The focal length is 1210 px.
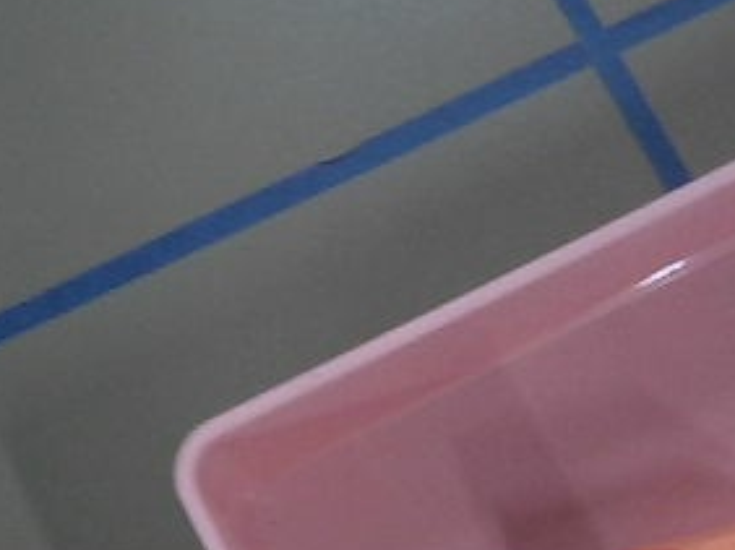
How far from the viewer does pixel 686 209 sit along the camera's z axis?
316 mm

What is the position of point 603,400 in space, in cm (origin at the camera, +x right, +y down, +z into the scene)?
(7.6, 4.1, 40.0)

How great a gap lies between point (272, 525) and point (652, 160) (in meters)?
0.177

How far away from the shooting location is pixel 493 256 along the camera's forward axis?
0.413 metres

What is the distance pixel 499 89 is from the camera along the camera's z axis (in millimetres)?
426

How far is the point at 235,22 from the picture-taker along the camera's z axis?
0.427 meters

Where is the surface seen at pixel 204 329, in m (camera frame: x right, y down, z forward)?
(-0.055, 0.018, 0.402)

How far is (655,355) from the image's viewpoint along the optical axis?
0.404m

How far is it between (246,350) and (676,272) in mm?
143

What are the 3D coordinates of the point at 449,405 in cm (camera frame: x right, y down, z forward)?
(2.6, 4.2, 39.7)

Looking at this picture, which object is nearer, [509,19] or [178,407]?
[178,407]

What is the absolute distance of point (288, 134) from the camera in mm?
419

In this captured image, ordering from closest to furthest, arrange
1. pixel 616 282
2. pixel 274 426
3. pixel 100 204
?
pixel 274 426
pixel 616 282
pixel 100 204

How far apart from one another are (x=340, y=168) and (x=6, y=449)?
0.147 metres

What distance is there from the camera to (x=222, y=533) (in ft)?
1.006

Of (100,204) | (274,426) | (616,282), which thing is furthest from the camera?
(100,204)

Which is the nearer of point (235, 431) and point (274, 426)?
point (235, 431)

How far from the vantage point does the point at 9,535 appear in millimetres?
384

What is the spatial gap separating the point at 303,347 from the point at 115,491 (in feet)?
0.256

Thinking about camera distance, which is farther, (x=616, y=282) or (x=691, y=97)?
(x=691, y=97)

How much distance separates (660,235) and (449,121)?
0.360 feet

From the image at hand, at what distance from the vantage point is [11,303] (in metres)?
0.401

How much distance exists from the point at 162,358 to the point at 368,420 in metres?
0.072
